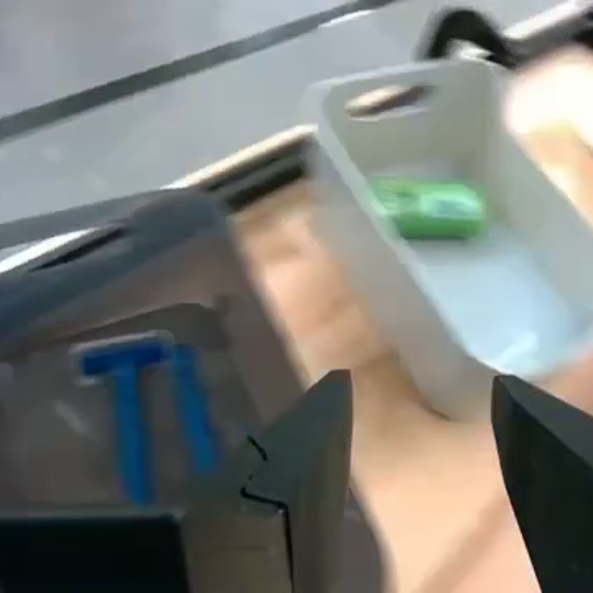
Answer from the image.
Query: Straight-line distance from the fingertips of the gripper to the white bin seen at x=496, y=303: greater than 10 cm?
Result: yes
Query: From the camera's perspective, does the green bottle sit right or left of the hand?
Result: right
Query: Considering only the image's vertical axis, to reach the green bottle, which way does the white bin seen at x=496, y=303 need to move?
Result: up
